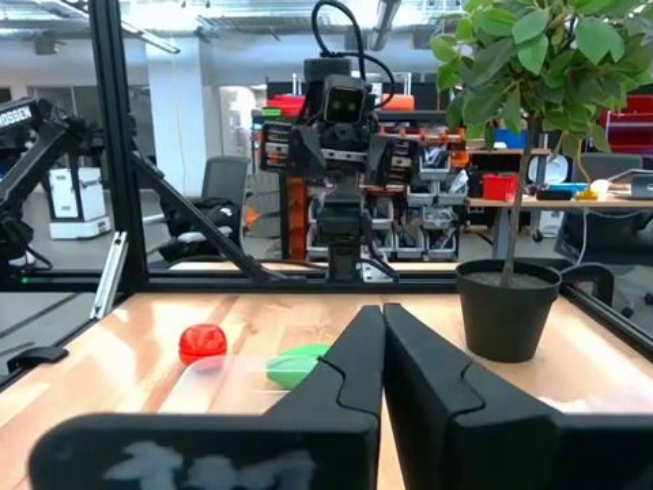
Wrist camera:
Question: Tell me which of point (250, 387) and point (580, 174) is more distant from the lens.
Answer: Point (580, 174) is further away.

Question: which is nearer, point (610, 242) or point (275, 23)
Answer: Point (610, 242) is closest.

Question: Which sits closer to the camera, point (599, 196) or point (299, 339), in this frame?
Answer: Point (299, 339) is in front.

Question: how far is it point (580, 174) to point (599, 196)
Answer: 0.51m or so.

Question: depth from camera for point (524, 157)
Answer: Somewhere near 0.46m.

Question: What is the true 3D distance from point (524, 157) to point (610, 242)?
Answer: About 2.59m apart.

